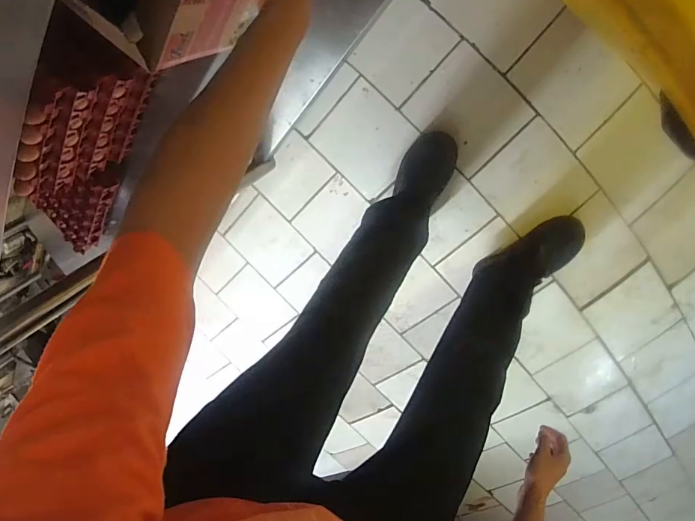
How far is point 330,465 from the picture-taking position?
5.188 ft

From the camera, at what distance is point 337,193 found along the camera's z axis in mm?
1061

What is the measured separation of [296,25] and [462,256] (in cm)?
77.1

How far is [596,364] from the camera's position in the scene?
1.044 meters

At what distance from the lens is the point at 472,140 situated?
882 millimetres

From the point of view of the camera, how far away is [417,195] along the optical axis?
0.947 m

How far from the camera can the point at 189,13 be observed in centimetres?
55.3

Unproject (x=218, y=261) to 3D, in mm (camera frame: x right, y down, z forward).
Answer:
(-377, 7, 1326)

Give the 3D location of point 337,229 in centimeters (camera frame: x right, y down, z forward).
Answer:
(-2.4, -7.4, 111.0)

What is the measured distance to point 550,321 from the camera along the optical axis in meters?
1.032

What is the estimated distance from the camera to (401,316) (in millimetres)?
1173

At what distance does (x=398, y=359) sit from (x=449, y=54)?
79.0 centimetres

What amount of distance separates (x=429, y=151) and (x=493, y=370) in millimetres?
472

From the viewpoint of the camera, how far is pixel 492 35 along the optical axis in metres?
0.762

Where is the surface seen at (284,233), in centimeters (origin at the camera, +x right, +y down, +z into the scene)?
(-16.0, -7.0, 116.6)

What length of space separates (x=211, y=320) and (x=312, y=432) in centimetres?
98.5
